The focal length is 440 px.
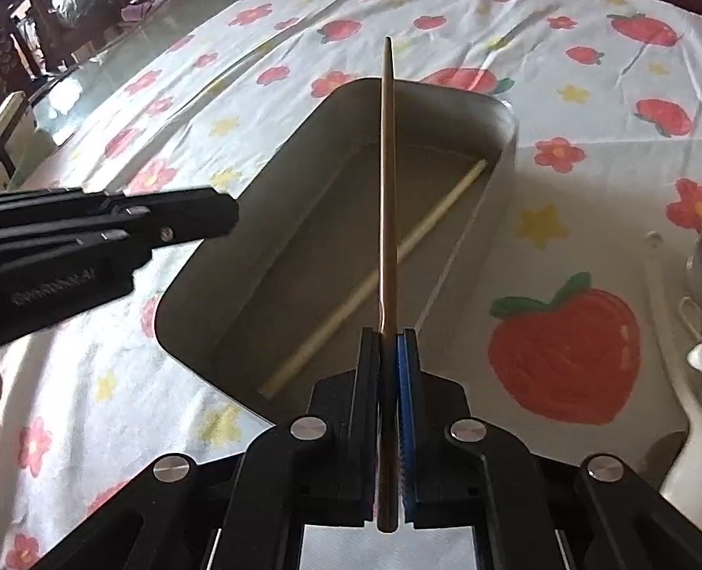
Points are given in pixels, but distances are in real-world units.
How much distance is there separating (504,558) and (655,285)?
0.21 metres

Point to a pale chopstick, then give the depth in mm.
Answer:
[390, 265], 135 mm

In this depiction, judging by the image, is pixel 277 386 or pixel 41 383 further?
pixel 41 383

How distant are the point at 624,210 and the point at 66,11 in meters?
1.95

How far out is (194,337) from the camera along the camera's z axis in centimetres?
22.5

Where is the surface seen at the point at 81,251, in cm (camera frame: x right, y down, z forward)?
(-7.2, -0.7, 10.2)

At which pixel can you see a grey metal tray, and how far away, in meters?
(219, 268), 0.232 meters

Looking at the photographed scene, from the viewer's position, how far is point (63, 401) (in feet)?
0.82

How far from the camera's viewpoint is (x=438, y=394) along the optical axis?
0.10m

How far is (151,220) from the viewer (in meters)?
0.14

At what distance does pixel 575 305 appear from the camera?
0.21 m

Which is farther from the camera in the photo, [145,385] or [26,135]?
[26,135]

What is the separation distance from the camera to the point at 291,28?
46.7 centimetres

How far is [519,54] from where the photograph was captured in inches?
13.38

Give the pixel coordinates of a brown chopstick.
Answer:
(387, 182)

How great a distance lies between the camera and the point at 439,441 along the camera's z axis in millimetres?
82

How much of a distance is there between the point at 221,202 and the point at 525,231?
16.9 centimetres

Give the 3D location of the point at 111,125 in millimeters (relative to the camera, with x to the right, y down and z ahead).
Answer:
(-292, -180, 446)

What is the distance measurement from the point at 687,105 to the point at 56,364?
0.54 m
